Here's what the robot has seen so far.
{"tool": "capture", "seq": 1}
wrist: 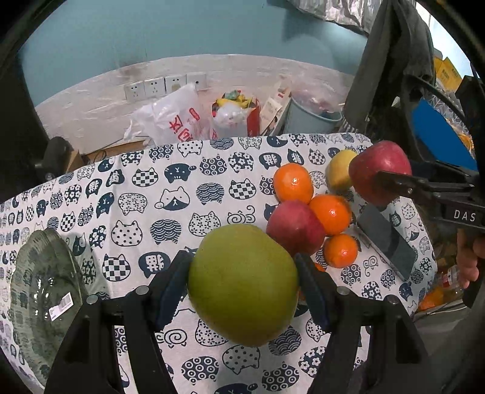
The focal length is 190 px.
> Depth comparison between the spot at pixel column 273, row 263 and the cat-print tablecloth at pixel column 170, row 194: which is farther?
The cat-print tablecloth at pixel column 170, row 194.
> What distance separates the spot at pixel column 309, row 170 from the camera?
323 millimeters.
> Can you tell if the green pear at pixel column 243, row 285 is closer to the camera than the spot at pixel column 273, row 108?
Yes.
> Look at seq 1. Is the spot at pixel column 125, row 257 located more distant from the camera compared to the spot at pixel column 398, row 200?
No.
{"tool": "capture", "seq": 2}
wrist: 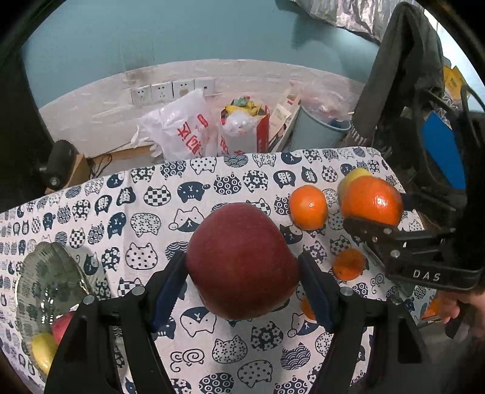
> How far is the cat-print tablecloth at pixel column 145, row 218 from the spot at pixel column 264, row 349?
229 millimeters.
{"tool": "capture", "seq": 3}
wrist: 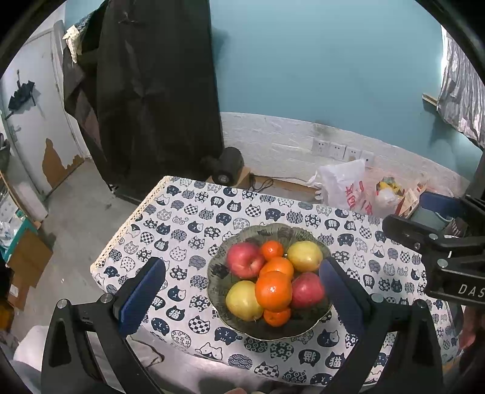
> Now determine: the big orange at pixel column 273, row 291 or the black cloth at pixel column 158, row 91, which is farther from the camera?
The black cloth.
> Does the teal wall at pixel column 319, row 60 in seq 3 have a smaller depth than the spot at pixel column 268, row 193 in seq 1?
No.
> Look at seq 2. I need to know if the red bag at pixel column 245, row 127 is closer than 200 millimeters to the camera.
No.
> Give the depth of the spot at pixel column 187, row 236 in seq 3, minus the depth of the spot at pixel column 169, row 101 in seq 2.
-180 millimeters.
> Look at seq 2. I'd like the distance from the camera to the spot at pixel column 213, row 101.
684 millimeters.
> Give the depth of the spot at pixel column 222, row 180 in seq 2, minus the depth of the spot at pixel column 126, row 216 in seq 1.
73 millimeters.
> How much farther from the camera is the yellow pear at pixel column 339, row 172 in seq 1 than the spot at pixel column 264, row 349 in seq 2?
102 millimeters.
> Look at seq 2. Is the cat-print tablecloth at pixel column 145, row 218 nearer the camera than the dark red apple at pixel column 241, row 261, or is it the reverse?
The dark red apple.
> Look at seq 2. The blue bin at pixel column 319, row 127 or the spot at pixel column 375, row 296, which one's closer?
The spot at pixel column 375, row 296.
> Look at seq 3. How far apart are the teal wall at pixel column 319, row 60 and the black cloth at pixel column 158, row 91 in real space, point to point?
655 millimeters.
